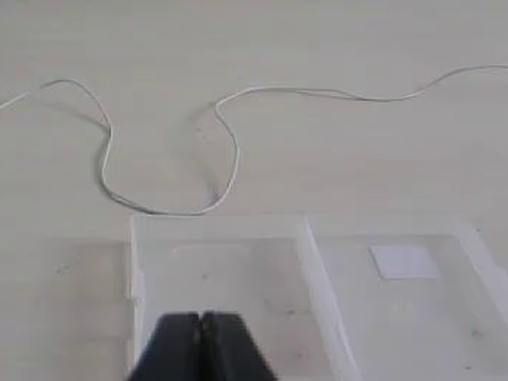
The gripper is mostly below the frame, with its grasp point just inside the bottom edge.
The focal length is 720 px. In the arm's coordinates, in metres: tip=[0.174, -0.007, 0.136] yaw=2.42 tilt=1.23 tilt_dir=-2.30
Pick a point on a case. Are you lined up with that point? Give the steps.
Case: pixel (320, 301)
Going straight down, the gripper lands: below the image
Gap right in the image ≈ 0.066 m
Gap up in the image ≈ 0.167 m
Image right, in the arm's axes = (cos(yaw), sin(yaw)) = (cos(2.42), sin(2.42)) = (-0.751, 0.661)
Image up, in the arm's axes = (-sin(yaw), cos(yaw)) = (-0.661, -0.751)
Move = gap right * image right + gap up * image up = 0.066 * (-0.751, 0.661) + 0.167 * (-0.661, -0.751) = (-0.160, -0.082) m
New position = tip + move = (0.174, -0.007) + (-0.160, -0.082) = (0.014, -0.089) m
Length of the move = sqrt((-0.160)^2 + (-0.082)^2) = 0.180 m
Lined up (within 0.02 m)? 0.180 >= 0.02, so no
